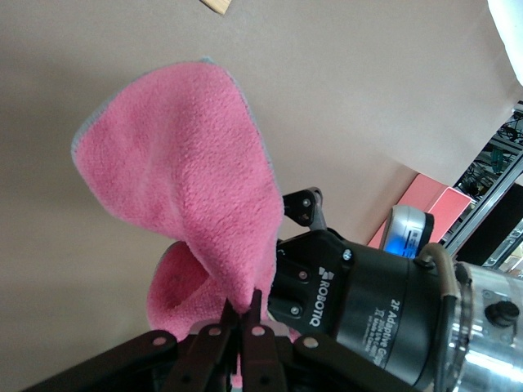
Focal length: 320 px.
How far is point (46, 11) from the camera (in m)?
0.35
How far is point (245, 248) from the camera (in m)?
0.14
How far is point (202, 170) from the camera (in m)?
0.13
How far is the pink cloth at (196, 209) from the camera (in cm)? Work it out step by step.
True span ≈ 12.0 cm
Opposite edges: (135, 80), (244, 311)
Apparent span = √((244 - 135)² + (311 - 80)²) = 255 px
Distance = focal length · true span / apparent span = 320 · 12.0 / 255 = 15.1 cm
